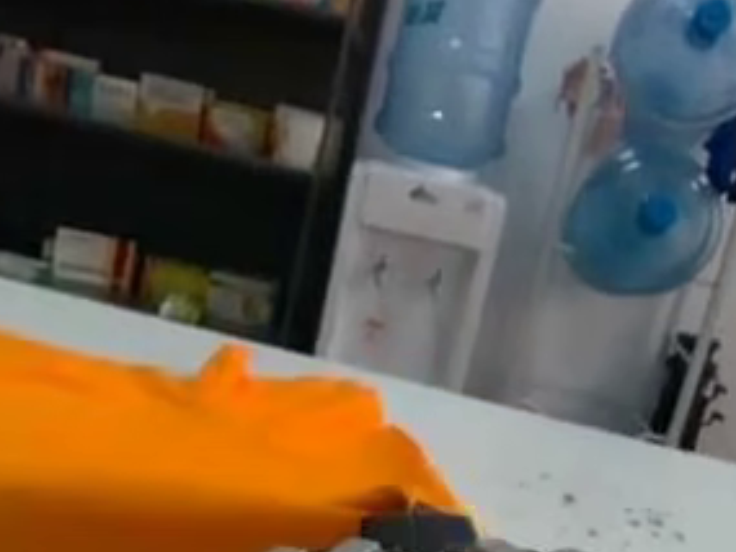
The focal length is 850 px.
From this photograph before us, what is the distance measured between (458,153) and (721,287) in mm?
556

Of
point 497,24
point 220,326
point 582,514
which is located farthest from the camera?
point 220,326

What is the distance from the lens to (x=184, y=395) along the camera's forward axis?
1.786 feet

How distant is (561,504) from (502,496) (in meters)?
0.039

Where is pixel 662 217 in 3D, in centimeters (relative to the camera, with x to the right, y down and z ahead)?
(49.7, -9.6, 143.3)

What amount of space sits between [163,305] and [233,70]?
1.852 feet

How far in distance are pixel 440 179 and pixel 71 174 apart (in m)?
0.957

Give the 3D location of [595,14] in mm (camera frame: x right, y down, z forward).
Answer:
(487, -559, 1840)

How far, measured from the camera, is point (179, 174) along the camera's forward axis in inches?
78.86

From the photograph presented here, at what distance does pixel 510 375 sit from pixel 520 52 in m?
0.763

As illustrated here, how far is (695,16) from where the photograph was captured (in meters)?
1.396

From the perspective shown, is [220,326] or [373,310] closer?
[373,310]

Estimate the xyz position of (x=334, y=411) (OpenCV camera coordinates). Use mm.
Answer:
(-22, 89, 547)

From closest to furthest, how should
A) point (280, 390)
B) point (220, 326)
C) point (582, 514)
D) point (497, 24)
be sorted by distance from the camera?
1. point (582, 514)
2. point (280, 390)
3. point (497, 24)
4. point (220, 326)

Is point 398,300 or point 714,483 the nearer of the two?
point 714,483

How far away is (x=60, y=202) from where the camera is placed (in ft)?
6.742

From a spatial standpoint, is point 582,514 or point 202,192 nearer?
point 582,514

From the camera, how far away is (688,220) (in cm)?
145.3

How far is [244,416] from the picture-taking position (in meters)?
0.535

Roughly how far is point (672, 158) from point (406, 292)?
1.867 feet

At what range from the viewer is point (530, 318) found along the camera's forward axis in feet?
6.485

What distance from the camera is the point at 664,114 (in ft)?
5.007

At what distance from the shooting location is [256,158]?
1.710 m
